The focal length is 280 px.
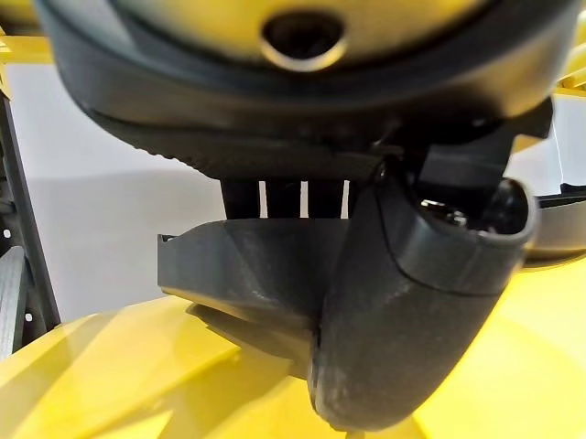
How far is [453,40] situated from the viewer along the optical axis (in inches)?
1.74

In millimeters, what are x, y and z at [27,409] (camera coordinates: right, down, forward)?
(-126, 81, 123)

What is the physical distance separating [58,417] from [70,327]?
0.06 metres

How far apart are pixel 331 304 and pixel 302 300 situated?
11 mm

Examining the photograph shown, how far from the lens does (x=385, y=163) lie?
64 mm

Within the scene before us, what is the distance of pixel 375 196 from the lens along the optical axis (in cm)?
6.5

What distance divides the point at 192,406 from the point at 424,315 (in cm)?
11.4

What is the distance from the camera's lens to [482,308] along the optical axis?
0.204ft

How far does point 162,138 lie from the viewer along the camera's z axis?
6.3cm

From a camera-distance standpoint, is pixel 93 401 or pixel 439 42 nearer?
pixel 439 42

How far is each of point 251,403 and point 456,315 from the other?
102 millimetres

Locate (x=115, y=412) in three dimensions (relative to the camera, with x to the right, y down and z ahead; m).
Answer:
(-0.082, 0.078, 0.119)

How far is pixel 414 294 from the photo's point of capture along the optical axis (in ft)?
0.20

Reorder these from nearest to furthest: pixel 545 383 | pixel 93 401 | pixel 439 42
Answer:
pixel 439 42 < pixel 545 383 < pixel 93 401

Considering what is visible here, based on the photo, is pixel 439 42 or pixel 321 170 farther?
pixel 321 170

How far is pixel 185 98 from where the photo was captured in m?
0.05

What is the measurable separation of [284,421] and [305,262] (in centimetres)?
7.9

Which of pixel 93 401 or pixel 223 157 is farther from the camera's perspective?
pixel 93 401

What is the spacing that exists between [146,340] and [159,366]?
0.02 m

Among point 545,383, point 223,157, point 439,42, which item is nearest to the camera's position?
point 439,42

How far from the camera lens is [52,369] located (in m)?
0.14

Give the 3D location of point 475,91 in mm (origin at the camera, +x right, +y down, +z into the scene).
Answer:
(30, -25, 49)

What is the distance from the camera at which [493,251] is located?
0.06 m
